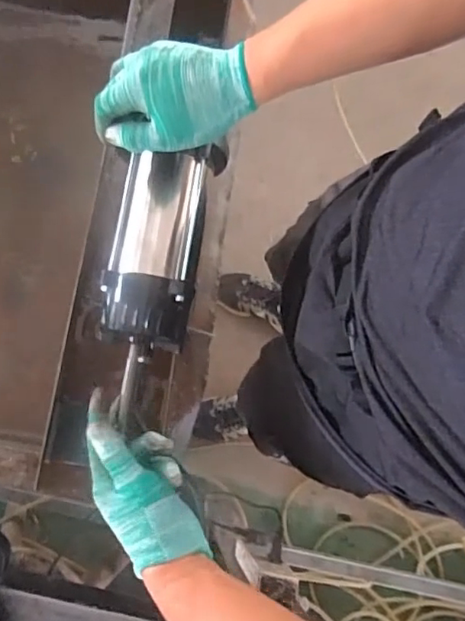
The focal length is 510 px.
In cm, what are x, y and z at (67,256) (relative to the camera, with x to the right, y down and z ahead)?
(-26.0, -8.5, 75.4)

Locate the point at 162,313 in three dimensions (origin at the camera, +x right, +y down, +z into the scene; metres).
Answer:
(-0.072, 0.001, 0.486)

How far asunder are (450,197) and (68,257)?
22.41 inches

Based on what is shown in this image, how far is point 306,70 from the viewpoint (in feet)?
1.361

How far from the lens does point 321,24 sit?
0.389 m

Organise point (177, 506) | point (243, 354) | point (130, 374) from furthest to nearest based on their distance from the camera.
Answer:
point (243, 354) > point (130, 374) > point (177, 506)

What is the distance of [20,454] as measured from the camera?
20.59 inches

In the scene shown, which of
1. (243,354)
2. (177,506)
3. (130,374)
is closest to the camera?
(177,506)

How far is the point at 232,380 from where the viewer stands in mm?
1318

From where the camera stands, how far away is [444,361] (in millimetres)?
313

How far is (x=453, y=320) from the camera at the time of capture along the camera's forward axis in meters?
0.306

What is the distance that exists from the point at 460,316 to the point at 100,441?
289 millimetres

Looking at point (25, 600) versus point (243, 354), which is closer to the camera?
point (25, 600)

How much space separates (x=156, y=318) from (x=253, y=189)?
108.5cm

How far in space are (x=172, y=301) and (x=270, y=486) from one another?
0.920 metres

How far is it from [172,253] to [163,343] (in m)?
0.091

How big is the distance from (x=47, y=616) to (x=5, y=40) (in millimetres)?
801

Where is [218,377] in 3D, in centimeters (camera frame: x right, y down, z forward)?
(-5.2, 16.3, 130.8)

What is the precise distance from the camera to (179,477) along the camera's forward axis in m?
0.487

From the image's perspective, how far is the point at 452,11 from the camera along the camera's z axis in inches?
14.81

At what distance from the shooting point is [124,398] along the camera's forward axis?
0.483 meters
